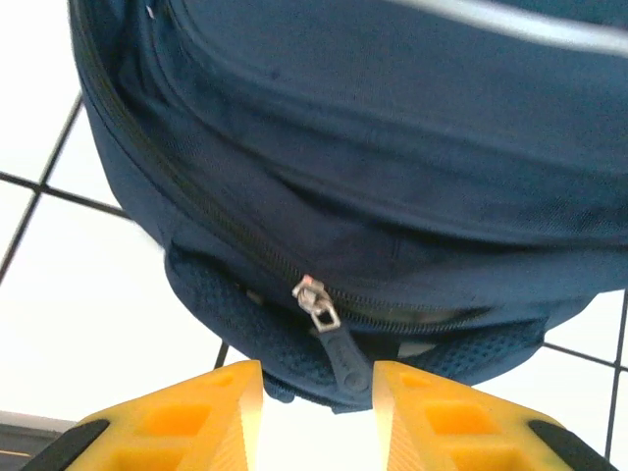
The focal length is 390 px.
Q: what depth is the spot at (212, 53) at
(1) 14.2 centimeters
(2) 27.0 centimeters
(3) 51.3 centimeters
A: (1)
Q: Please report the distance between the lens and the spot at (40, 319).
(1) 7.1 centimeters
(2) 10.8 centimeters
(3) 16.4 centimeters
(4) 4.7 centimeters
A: (3)
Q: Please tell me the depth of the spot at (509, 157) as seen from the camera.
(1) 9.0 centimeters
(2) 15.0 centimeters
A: (2)
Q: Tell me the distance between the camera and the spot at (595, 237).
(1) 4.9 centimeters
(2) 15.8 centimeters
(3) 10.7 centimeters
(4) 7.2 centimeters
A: (2)
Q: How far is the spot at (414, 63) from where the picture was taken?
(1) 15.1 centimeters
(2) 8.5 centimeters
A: (1)
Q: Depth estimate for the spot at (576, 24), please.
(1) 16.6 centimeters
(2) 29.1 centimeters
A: (1)
